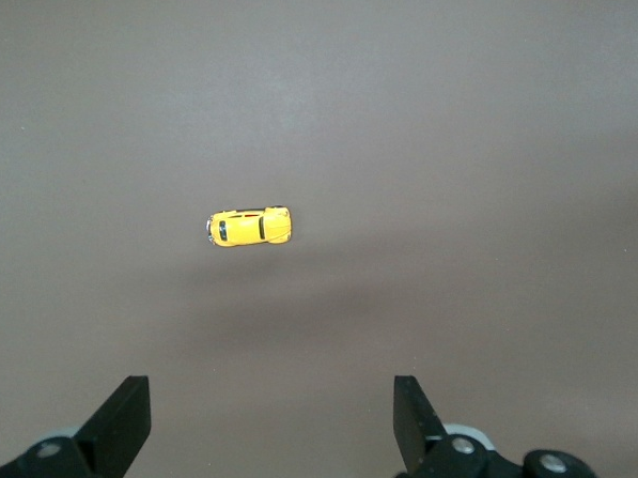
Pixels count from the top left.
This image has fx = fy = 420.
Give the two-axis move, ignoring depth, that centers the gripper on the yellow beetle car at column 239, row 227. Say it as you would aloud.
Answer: seven centimetres left; three centimetres up
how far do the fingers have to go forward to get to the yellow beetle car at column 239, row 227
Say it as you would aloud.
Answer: thirty-seven centimetres
